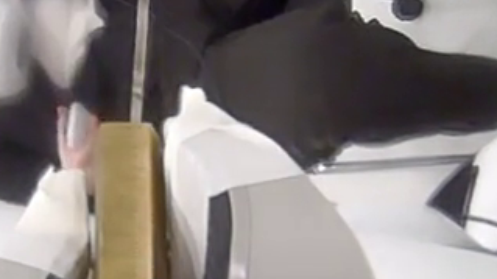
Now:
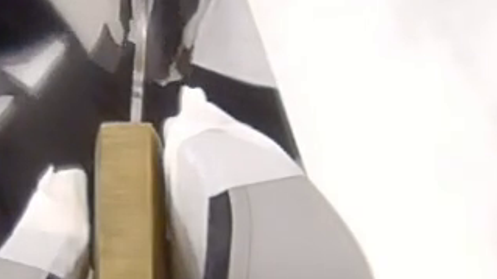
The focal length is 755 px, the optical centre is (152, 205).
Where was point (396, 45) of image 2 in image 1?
out of view
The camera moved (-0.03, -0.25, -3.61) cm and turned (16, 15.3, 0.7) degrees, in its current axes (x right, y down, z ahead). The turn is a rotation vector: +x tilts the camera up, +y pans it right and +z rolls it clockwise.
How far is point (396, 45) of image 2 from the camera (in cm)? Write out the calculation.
In image 1: out of view, so can't triangulate
Depth ≈ 41.3 cm
